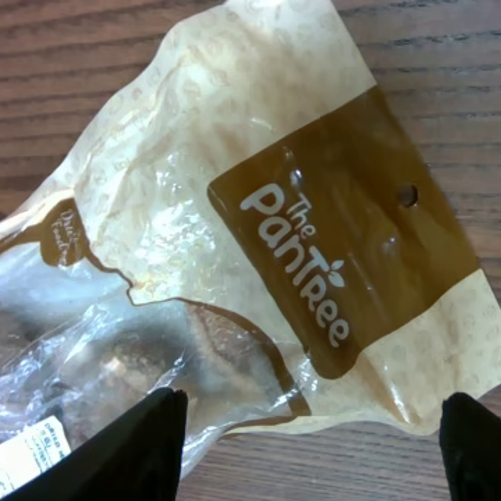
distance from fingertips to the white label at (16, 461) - 13 cm
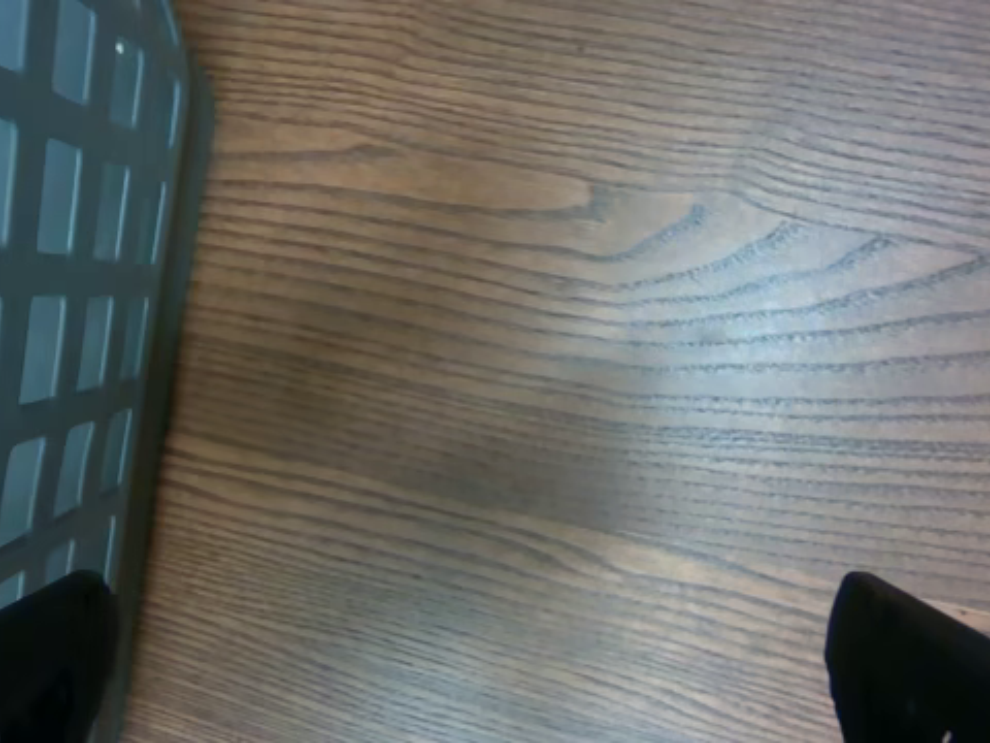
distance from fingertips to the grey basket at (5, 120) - 14 cm
